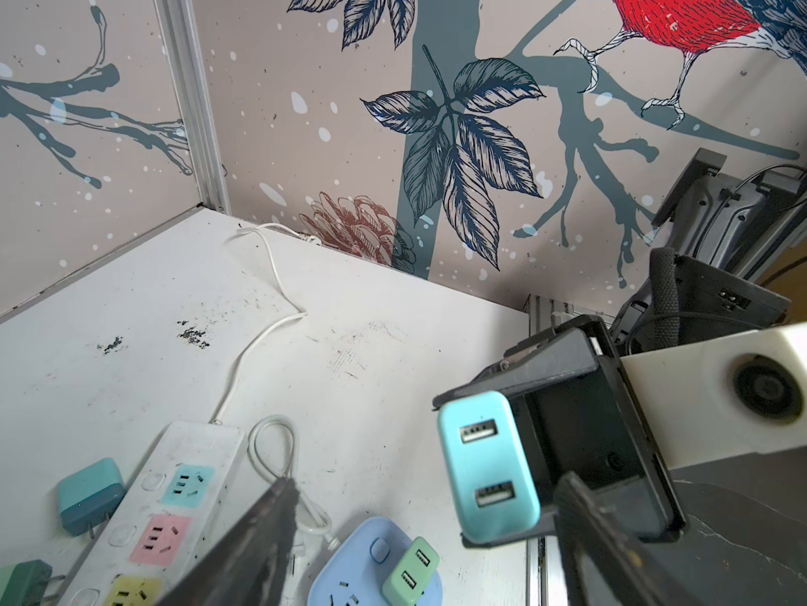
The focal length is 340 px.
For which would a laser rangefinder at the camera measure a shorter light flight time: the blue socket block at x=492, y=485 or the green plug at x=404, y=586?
the blue socket block
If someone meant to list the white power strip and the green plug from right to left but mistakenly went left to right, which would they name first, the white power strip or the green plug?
the white power strip
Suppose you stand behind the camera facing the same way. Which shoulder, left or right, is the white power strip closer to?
left
